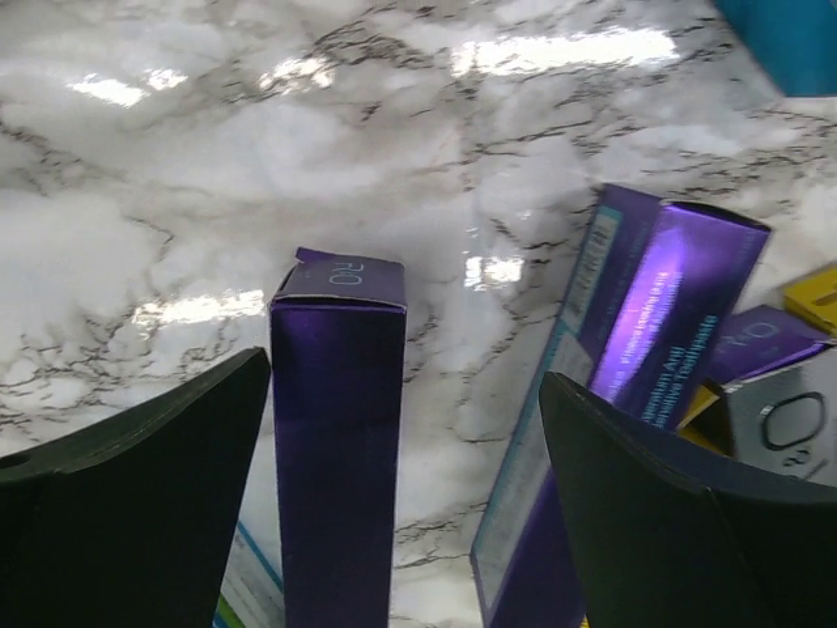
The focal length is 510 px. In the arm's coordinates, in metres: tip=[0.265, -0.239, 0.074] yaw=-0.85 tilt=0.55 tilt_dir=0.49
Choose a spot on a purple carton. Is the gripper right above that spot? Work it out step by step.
Purple carton: at (338, 310)
Going straight down, the gripper lands at: (398, 379)
Offset right in the image ≈ -0.016 m
Offset up in the image ≈ 0.022 m
Image right, in the arm's axes = (cos(yaw), sin(yaw)) = (cos(-0.85), sin(-0.85)) = (0.660, -0.751)
Image up, in the arm's axes = (-sin(yaw), cos(yaw)) = (0.751, 0.660)
Move = offset right * image right + offset up * image up = -0.016 * (0.660, -0.751) + 0.022 * (0.751, 0.660) = (0.006, 0.027) m
Goal = tip + move = (0.265, -0.239) + (0.006, 0.027) = (0.271, -0.212) m
Length of the move = sqrt(0.006^2 + 0.027^2) = 0.028 m
Lined up (within 0.02 m)? 0.028 >= 0.02, so no
